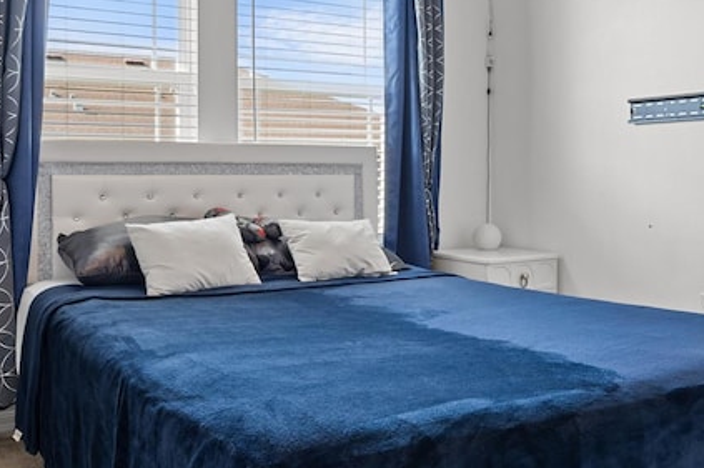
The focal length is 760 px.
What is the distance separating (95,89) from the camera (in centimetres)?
332

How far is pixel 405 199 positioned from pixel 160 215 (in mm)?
1358

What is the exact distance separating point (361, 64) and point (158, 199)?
4.57ft

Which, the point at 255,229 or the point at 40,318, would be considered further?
the point at 255,229

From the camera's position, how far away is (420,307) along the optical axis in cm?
260

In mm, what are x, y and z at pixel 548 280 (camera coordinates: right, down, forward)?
(1019, 241, 4073)

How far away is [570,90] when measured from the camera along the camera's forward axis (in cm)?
400

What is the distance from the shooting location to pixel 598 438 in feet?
4.95

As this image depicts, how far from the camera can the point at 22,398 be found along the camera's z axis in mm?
2606

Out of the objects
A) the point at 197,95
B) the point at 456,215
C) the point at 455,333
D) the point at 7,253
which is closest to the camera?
the point at 455,333

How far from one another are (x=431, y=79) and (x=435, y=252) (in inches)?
36.8

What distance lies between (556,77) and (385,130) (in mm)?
934

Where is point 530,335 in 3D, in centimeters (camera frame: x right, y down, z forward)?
(48, 28, 213)

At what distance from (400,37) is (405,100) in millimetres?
332

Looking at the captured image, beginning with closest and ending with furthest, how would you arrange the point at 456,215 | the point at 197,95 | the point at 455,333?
the point at 455,333 < the point at 197,95 < the point at 456,215

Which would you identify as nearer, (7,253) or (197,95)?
(7,253)

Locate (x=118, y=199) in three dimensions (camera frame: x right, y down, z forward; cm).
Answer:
(-101, -15, 324)

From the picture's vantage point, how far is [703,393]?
1.70 metres

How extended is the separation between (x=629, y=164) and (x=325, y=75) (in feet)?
5.09

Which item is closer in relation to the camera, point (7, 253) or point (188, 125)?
point (7, 253)

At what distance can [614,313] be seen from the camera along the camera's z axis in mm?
2449

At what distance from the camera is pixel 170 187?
3.35 m

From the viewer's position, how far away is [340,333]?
6.95 ft
